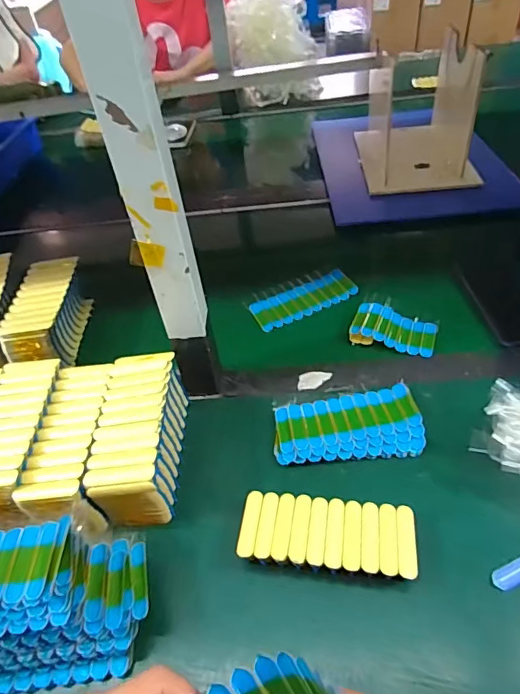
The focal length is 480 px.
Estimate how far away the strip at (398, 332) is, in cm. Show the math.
Opposite edges: (352, 320), (436, 336)
True size ~ 11.1 cm
Apparent size = sqrt((436 - 352)**2 + (336 - 320)**2) = 86 px
Distance = focal length * true size / apparent size = 480 * 11.1 / 86 = 62.0 cm
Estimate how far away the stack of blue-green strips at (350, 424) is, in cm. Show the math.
Opposite edges: (275, 429), (423, 419)
True size ~ 16.1 cm
Apparent size = sqrt((423 - 275)**2 + (429 - 419)**2) = 148 px
Distance = focal length * true size / apparent size = 480 * 16.1 / 148 = 52.2 cm
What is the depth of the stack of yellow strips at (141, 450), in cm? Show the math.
Opposite edges: (150, 354), (126, 526)
True size ~ 17.8 cm
Apparent size = sqrt((150 - 126)**2 + (526 - 354)**2) = 174 px
Distance = focal length * true size / apparent size = 480 * 17.8 / 174 = 49.1 cm
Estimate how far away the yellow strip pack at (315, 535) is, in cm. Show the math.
Opposite edges: (241, 521), (416, 544)
True size ~ 16.0 cm
Apparent size = sqrt((416 - 241)**2 + (544 - 521)**2) = 177 px
Distance = focal length * true size / apparent size = 480 * 16.0 / 177 = 43.4 cm
